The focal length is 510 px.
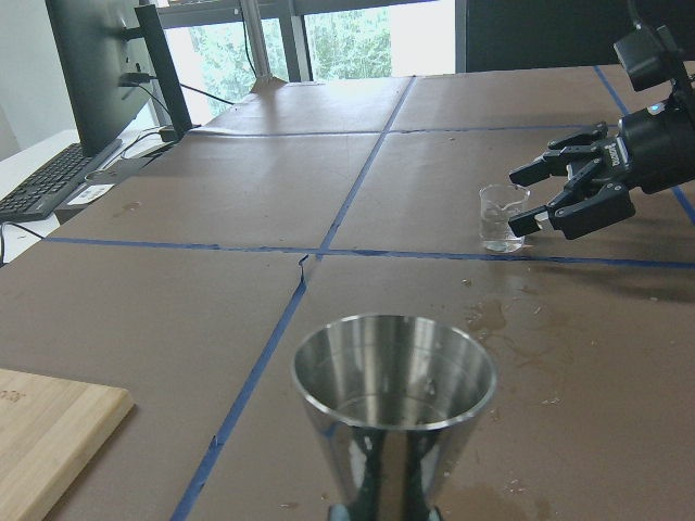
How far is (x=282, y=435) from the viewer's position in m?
0.36

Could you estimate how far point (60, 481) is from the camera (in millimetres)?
337

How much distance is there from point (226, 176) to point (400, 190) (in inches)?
11.43

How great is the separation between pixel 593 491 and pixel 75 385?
1.259ft

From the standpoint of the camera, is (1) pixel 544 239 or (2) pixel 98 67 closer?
(1) pixel 544 239

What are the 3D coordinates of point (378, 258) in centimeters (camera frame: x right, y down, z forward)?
(3.3, -0.5, 54.9)

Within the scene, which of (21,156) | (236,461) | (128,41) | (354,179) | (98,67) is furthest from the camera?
(21,156)

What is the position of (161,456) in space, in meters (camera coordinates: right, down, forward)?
(-0.134, 0.138, 0.361)

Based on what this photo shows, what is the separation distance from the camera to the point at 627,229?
0.54 m

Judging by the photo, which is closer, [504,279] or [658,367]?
[658,367]

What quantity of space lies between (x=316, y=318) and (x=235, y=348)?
79 mm

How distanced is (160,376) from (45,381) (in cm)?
9.0

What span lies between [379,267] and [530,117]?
1.683ft

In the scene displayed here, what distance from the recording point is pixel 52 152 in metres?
1.35

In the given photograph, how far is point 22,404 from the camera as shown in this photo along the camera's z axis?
0.40m

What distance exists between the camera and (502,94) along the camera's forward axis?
1007mm

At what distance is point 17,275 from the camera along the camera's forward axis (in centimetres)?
60.8

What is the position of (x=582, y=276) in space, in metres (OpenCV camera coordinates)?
(0.223, 0.012, 0.481)

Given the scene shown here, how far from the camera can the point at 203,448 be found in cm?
36.2

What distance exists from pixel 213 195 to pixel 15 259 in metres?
0.27

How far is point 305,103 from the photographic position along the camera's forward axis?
112.0cm

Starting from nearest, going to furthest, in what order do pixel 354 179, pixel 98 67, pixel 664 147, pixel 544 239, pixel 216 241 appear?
pixel 664 147
pixel 544 239
pixel 216 241
pixel 354 179
pixel 98 67

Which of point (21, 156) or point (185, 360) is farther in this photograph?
point (21, 156)
